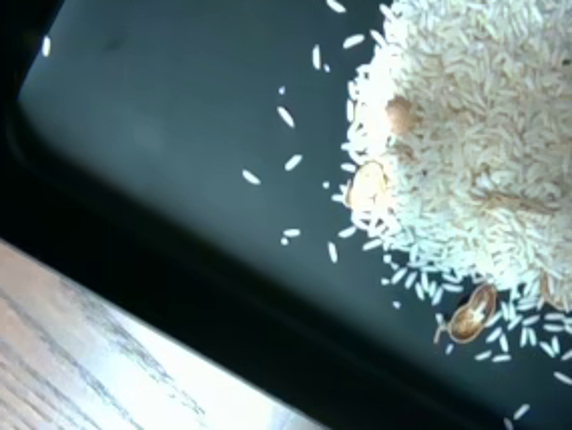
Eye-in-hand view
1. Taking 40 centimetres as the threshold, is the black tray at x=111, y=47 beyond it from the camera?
No
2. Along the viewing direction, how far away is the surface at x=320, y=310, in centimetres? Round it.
21 centimetres
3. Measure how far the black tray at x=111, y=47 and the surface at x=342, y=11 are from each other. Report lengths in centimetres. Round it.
7 centimetres
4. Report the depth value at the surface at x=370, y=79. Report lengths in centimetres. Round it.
20 centimetres
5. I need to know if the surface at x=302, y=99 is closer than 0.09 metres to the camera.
No
